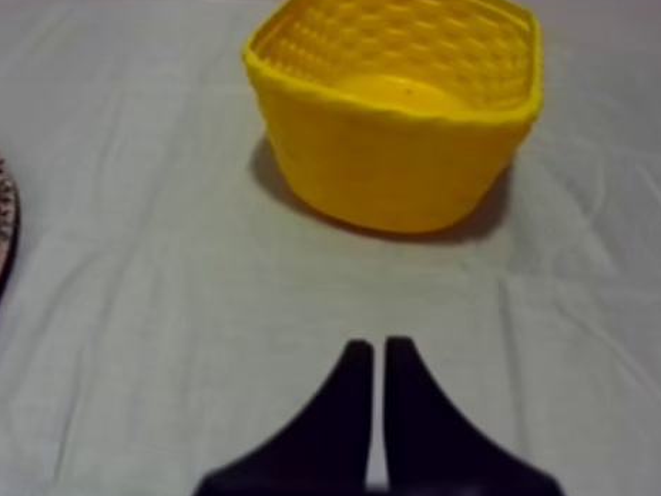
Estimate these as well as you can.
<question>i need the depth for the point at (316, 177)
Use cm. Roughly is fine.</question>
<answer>about 33 cm</answer>
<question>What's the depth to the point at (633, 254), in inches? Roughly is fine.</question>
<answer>about 14 in</answer>
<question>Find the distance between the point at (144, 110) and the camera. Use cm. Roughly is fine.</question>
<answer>about 43 cm</answer>
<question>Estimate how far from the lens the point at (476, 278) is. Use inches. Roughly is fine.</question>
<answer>about 13 in</answer>
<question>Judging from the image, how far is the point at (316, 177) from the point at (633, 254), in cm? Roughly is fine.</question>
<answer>about 23 cm</answer>
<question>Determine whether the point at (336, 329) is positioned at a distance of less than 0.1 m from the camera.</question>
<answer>no</answer>
